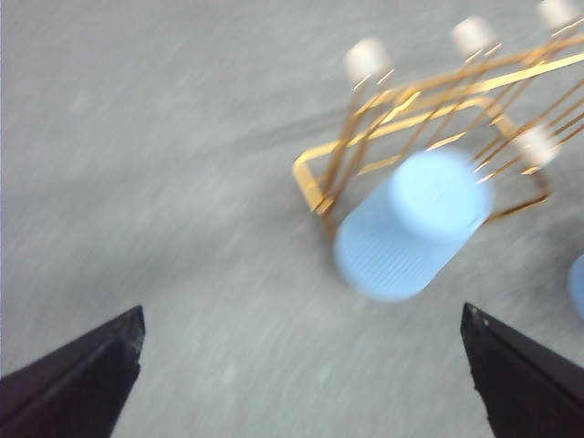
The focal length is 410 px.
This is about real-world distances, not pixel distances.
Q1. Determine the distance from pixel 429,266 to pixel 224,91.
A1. 27.8cm

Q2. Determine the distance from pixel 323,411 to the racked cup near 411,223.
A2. 18.4cm

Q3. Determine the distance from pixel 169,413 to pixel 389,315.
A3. 19.5cm

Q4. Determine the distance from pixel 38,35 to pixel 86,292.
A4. 28.2cm

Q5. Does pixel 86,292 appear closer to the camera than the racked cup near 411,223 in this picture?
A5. no

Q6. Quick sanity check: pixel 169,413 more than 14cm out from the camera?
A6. yes

